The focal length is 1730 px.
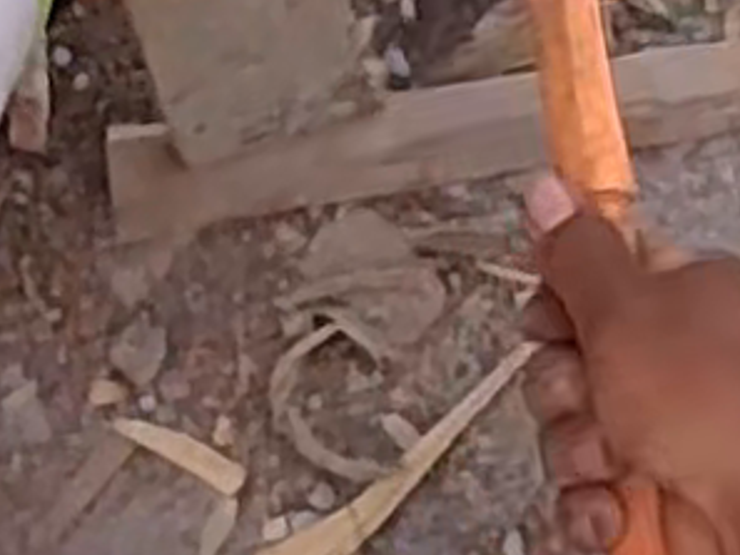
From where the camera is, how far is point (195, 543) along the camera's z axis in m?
0.651

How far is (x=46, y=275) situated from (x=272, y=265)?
0.087 meters

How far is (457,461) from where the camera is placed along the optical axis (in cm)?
65.8

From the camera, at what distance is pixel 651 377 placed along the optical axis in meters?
0.469

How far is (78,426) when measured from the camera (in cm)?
65.4

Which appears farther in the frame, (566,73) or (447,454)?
(447,454)

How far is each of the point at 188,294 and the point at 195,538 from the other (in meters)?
0.092

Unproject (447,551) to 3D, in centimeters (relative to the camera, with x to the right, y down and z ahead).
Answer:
(2.9, 10.3, 65.7)

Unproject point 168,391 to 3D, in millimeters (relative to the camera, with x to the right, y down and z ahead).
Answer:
(-77, 44, 659)

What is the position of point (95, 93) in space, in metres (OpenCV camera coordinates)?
(-0.107, -0.072, 0.671)

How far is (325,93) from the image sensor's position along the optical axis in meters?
0.626

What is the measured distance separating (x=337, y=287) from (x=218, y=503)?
3.71 inches

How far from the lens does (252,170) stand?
2.131 ft

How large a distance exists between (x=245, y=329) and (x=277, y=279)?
0.023m

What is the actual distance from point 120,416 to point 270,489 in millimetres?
63

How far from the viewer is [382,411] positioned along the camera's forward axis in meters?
0.662

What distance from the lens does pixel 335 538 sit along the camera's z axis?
0.642 meters

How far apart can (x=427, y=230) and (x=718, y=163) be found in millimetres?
118

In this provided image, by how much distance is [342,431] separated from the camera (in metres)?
0.656

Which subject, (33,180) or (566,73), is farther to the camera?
(33,180)
